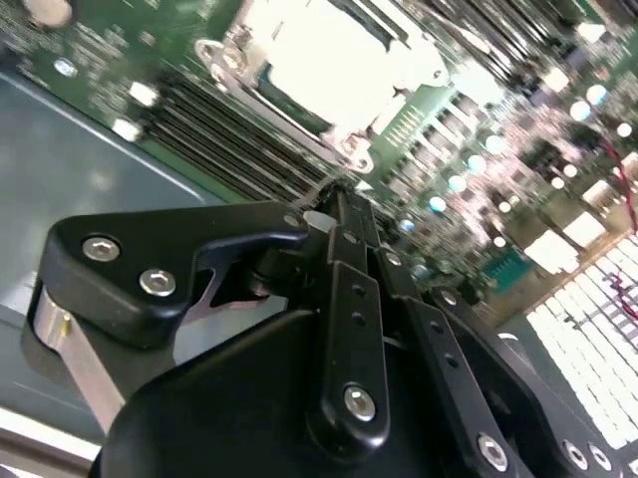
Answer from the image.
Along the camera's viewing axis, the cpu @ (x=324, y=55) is 17.8cm out.
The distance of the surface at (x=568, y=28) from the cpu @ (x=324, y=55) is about 10.9cm.
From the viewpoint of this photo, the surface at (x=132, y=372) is 6.9cm away.
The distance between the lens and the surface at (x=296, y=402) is 6.8cm.
